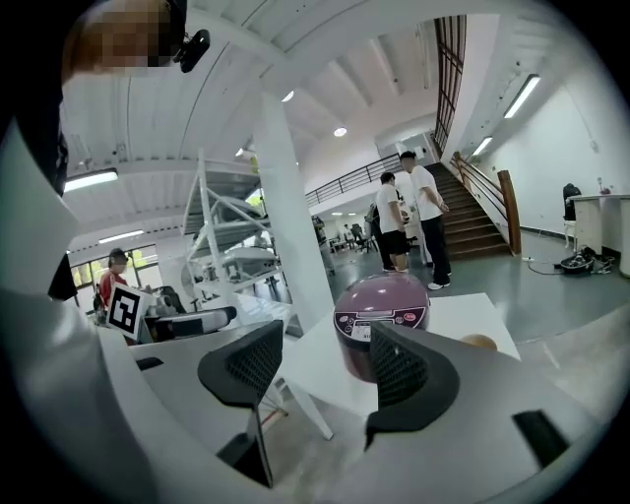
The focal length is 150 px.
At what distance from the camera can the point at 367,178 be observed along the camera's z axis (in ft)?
20.284

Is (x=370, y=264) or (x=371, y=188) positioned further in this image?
(x=371, y=188)

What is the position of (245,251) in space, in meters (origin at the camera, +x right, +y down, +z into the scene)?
(-0.568, 0.006, 1.026)

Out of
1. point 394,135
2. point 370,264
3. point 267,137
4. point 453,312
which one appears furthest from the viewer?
point 394,135

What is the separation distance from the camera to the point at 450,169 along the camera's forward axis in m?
3.570

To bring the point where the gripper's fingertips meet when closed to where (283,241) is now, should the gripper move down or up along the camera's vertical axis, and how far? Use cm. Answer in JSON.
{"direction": "up", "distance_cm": 11.9}

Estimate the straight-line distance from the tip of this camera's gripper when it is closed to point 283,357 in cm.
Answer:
58.4

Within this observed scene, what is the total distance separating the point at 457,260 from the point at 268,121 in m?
3.136

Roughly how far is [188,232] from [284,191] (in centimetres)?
194.3

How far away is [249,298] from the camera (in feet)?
6.028

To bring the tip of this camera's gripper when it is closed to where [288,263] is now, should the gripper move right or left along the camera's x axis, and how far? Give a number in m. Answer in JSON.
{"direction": "left", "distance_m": 0.239}

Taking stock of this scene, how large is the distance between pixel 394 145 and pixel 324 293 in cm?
723.6

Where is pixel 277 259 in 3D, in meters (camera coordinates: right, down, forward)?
(-0.397, 0.076, 1.268)

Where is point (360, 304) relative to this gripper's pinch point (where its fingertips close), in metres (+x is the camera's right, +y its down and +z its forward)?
(0.106, 0.086, 0.257)

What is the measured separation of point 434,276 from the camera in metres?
1.589

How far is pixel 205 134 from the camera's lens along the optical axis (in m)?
1.328

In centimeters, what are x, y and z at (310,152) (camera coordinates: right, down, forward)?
(-61.4, -510.3, 684.6)

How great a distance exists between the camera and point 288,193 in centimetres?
104.8

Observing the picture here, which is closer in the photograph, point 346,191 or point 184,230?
point 184,230

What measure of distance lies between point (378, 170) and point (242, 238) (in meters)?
6.205

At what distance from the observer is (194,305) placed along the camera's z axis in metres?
2.066

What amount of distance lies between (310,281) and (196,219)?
160.9 centimetres

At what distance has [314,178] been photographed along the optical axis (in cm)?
722.1

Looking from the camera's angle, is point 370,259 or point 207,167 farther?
point 370,259

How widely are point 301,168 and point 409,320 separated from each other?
842.2 cm

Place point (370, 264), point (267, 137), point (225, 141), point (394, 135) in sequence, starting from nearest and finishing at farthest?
point (267, 137), point (225, 141), point (370, 264), point (394, 135)

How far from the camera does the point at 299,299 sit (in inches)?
43.23
